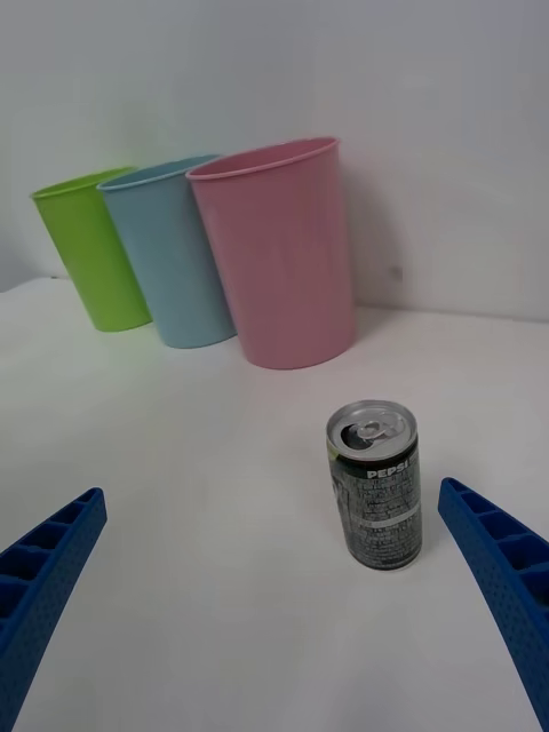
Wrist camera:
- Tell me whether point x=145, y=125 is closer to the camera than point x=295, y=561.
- no
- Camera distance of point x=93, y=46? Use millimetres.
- 644 mm
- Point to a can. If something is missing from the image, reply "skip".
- x=374, y=485
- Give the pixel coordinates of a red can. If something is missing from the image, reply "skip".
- skip
